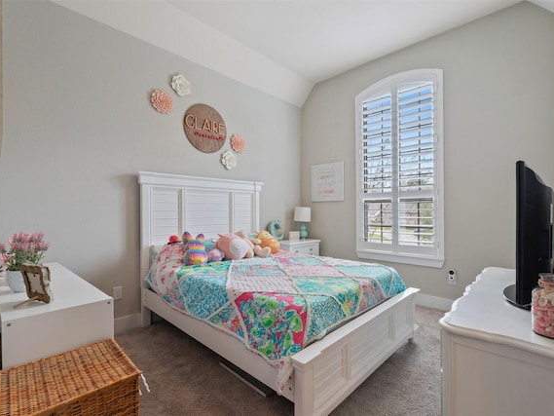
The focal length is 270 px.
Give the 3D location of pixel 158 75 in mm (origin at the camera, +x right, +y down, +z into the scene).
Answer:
(-1190, -1332, 2781)

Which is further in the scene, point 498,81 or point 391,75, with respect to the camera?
point 391,75

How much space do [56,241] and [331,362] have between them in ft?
7.39

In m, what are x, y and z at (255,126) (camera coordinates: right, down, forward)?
(-0.28, -1.10, 3.71)

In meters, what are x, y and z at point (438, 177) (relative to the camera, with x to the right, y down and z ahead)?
(1.77, -0.33, 2.96)

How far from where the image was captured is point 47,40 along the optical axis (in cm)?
218

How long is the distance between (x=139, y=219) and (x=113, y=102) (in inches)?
42.8

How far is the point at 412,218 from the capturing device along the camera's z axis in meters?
3.17

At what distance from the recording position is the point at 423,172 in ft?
10.1

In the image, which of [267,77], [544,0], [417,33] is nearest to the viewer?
[544,0]

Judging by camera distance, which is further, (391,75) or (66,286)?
(391,75)

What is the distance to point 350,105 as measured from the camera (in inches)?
147

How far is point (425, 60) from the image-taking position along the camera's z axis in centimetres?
307

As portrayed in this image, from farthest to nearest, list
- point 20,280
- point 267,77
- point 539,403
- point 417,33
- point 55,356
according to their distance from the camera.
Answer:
point 267,77 > point 417,33 > point 20,280 > point 55,356 > point 539,403

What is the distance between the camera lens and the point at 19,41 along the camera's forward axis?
2074 mm

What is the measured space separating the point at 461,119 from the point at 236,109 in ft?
8.35

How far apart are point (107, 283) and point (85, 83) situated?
1735mm

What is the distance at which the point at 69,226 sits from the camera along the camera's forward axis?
2.28 meters

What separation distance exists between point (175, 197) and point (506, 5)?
12.1ft

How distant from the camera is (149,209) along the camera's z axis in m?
2.64

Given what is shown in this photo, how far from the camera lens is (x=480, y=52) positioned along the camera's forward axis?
8.93 feet

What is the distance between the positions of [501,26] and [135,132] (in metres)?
3.65

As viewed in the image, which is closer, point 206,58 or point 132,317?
point 132,317
